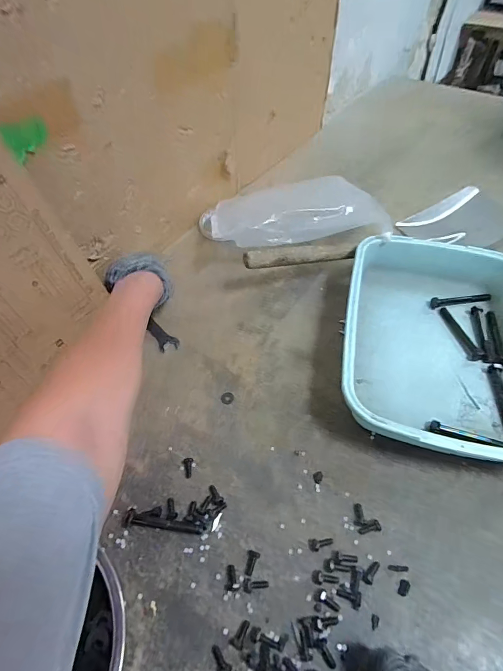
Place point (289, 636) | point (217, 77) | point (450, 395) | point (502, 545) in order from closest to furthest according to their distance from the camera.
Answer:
point (289, 636) → point (502, 545) → point (450, 395) → point (217, 77)

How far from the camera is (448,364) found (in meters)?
0.469

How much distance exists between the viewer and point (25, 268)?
0.379 m

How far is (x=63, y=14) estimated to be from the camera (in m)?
0.366

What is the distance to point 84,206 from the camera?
1.526 ft

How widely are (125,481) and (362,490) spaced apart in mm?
248

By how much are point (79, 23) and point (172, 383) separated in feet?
1.351

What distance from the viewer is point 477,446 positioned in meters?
0.341

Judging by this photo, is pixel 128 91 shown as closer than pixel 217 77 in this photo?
Yes

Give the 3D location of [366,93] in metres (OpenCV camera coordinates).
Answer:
(0.332, -0.700, 1.036)

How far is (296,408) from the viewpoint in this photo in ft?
1.414

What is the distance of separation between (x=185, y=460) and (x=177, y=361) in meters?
0.138

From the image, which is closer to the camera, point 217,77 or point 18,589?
point 18,589

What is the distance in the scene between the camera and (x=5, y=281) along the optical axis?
36.6cm

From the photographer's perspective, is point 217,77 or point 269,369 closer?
point 269,369

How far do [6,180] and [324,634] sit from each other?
1.686 ft

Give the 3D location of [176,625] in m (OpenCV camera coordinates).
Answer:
(-0.064, 0.248, 0.307)

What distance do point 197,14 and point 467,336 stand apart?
0.585 meters

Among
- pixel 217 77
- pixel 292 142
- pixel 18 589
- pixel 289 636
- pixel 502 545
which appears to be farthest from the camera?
pixel 292 142

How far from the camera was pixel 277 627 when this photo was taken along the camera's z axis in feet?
0.998

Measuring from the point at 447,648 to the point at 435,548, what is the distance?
73 millimetres

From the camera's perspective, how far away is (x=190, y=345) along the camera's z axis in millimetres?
496

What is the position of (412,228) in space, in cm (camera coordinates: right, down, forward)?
(29.7, -19.8, 66.3)
